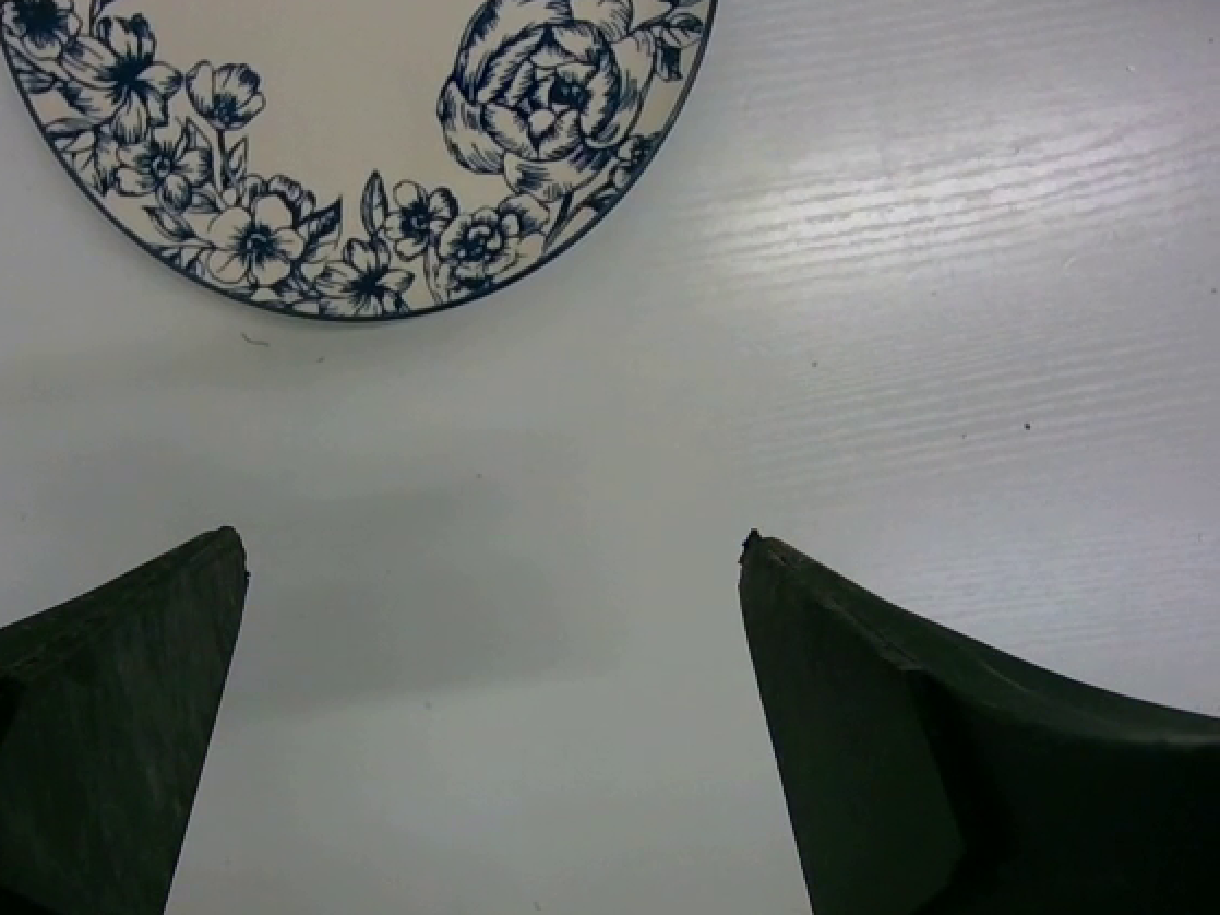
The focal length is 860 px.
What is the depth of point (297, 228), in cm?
27.2
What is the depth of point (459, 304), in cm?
26.0
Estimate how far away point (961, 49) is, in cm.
25.9
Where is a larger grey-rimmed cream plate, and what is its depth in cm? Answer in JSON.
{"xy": [343, 121], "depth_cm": 27.0}
